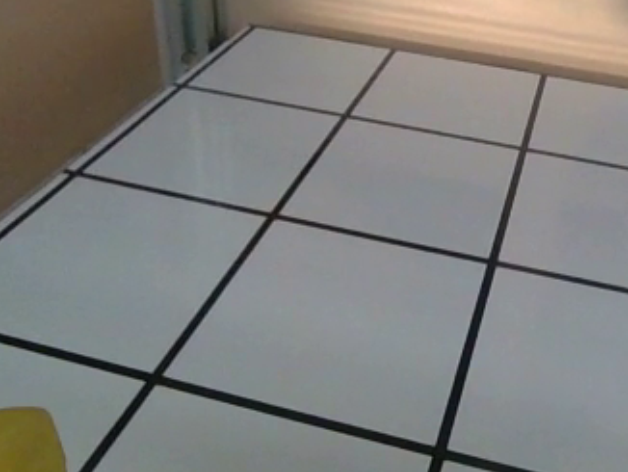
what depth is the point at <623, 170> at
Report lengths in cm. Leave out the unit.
37.5

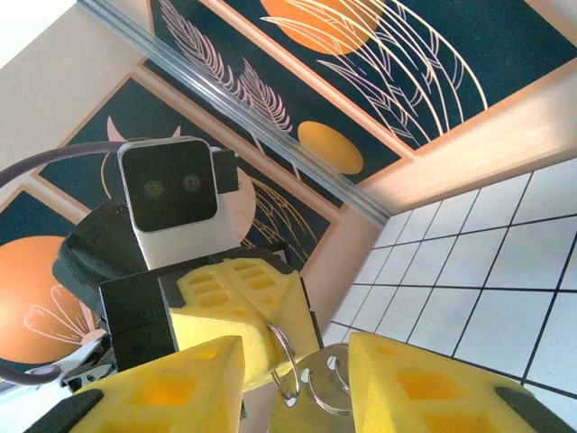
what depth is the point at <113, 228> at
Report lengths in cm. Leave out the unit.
23.4

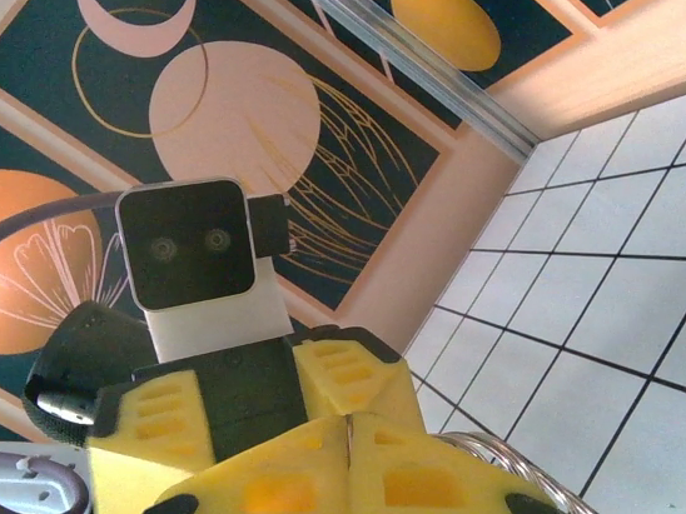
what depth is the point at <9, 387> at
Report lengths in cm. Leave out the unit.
68.8

